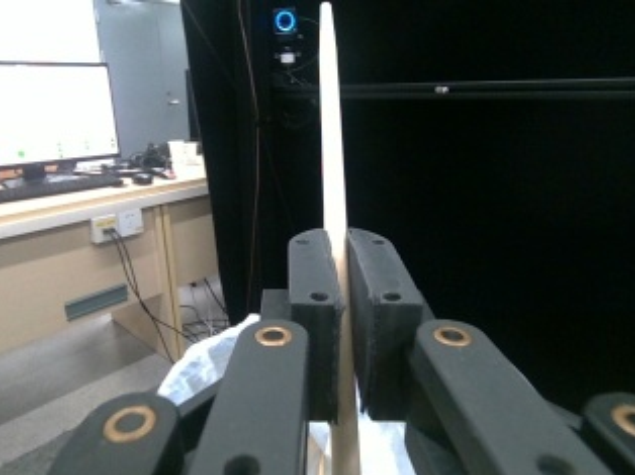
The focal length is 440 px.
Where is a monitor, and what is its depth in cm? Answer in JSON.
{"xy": [9, 116], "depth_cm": 150.1}
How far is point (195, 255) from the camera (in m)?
1.745
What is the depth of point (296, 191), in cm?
148.6
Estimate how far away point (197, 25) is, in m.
1.170
